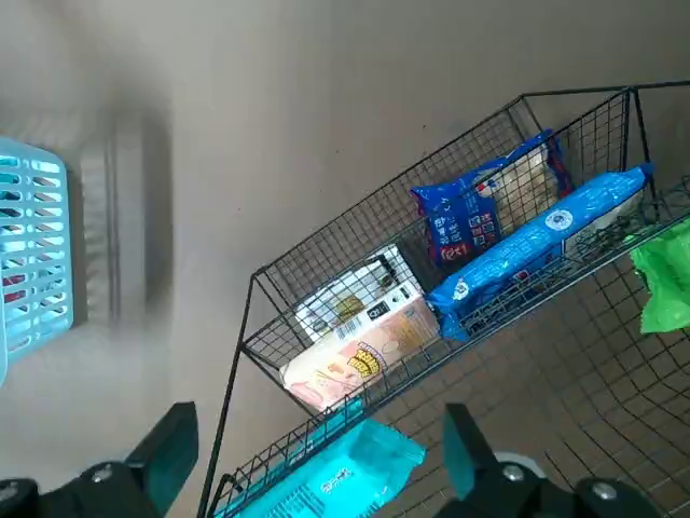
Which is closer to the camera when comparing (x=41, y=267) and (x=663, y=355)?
(x=41, y=267)

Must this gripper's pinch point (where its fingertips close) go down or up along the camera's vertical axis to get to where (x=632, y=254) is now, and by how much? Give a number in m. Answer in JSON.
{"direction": "up", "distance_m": 0.058}

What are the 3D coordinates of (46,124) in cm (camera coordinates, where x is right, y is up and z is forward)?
(-40.8, 18.5, 56.4)

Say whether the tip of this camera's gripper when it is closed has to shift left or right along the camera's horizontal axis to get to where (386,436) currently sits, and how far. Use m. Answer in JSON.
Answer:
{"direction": "right", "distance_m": 0.031}

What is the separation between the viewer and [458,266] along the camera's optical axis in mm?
552

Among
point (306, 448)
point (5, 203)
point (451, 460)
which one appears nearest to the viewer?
point (451, 460)

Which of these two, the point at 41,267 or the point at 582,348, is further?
the point at 582,348

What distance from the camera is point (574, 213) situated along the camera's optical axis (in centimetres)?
37.1

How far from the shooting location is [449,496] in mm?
616

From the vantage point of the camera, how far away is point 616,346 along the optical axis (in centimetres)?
58.2

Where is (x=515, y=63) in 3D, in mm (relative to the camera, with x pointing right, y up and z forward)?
(220, 256, 538)

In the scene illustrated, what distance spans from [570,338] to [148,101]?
665mm

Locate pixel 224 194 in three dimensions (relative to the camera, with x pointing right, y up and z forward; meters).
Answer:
(-0.166, 0.090, 0.571)

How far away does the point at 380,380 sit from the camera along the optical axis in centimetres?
42.9

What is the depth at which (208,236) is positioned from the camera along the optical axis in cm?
57.9

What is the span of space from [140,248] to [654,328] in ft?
1.92

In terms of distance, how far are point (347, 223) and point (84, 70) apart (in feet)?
1.33

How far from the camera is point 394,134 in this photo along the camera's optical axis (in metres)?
0.56

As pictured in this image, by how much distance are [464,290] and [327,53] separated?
1.200ft

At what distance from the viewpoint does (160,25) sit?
54.3 cm

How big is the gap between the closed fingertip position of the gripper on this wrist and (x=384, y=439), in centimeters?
9.1

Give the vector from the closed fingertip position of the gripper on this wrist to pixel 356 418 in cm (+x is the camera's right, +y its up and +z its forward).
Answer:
(1.3, -2.0, 4.3)

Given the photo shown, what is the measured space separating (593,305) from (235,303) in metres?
0.50

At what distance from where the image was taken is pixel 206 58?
0.55 m

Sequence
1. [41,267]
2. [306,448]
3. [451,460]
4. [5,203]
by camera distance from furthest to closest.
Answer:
1. [41,267]
2. [5,203]
3. [306,448]
4. [451,460]

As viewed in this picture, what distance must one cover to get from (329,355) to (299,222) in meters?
0.24
